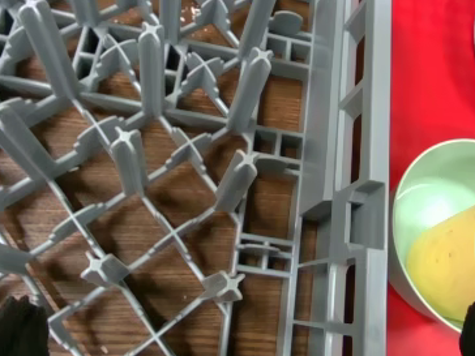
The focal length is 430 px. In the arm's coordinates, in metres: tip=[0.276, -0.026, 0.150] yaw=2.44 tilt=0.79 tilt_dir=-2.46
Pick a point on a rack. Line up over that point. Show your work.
Rack: at (351, 136)
Going straight down, the gripper lands at: (199, 318)
Offset right in the picture ≈ 0.073 m
Offset up in the picture ≈ 0.096 m
Picture right, in the arm's axes = (cos(yaw), sin(yaw)) = (cos(2.44), sin(2.44)) = (-0.764, 0.645)
Picture up, in the arm's axes = (-sin(yaw), cos(yaw)) = (-0.645, -0.764)
Move = offset right × picture right + offset up × picture up = 0.073 × (-0.764, 0.645) + 0.096 × (-0.645, -0.764) = (-0.118, -0.026) m
Target = tip + move = (0.276, -0.026) + (-0.118, -0.026) = (0.158, -0.052) m
Length of the move = √((-0.118)² + (-0.026)²) = 0.121 m
Lined up already (within 0.02 m)? 0.121 ≥ 0.02, so no
